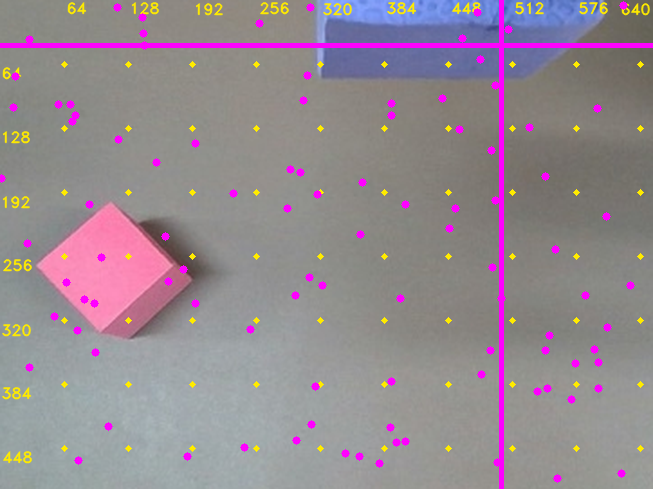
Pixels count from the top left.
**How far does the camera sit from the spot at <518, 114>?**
Maybe 52.4 centimeters.

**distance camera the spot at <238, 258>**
Maybe 50.9 centimeters.

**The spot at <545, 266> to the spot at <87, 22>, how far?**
About 39.3 centimeters.

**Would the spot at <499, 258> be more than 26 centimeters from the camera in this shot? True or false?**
true

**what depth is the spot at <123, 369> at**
49.7 centimeters or so.

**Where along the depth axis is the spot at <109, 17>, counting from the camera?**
54.8 centimeters from the camera.

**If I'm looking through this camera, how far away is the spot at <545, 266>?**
Estimated at 50.1 centimeters.

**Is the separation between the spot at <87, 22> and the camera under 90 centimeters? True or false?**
true

